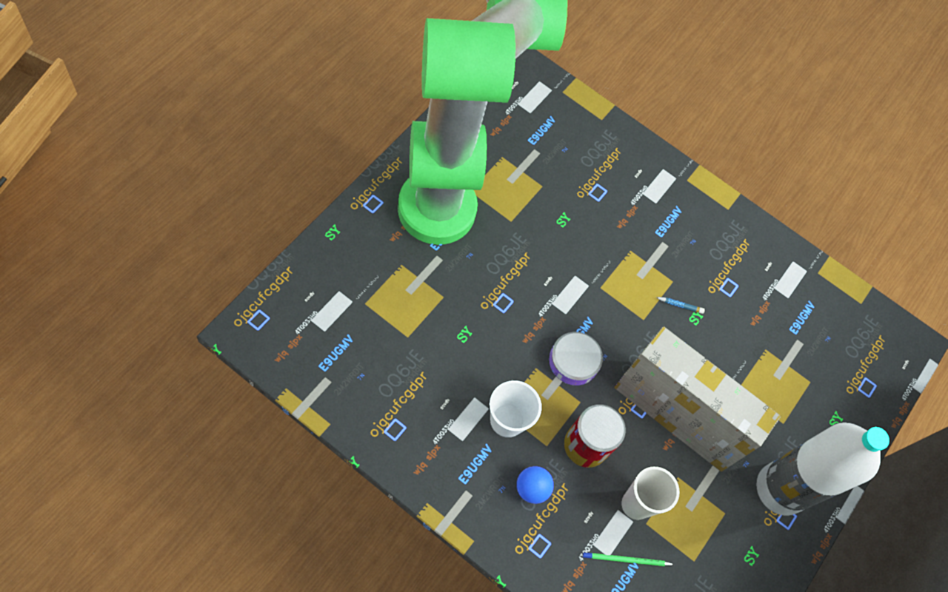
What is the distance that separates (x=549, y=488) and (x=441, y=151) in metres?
0.542

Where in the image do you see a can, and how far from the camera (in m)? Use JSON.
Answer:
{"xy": [575, 358], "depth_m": 1.594}

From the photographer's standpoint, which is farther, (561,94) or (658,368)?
(561,94)

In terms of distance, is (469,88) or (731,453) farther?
(731,453)

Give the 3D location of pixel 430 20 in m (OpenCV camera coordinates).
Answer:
(-0.056, -0.358, 1.256)

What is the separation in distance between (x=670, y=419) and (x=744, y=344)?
0.734ft

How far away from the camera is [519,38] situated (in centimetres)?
138.0

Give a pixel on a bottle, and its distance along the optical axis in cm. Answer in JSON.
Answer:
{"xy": [821, 468], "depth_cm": 137.4}

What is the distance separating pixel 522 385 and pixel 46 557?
1.121 meters

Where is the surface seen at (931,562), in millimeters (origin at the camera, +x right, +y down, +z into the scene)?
(747, 435, 1579)

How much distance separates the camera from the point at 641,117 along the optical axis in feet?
8.515

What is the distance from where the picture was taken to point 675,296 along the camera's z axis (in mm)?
1703

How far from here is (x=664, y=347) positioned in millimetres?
1478

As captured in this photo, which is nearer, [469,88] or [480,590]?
[469,88]

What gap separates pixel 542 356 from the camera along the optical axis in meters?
1.626

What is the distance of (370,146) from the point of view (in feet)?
8.049

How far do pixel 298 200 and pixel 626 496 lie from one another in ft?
4.012

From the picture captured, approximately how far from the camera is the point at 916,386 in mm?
1691

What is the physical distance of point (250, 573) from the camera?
200.7cm
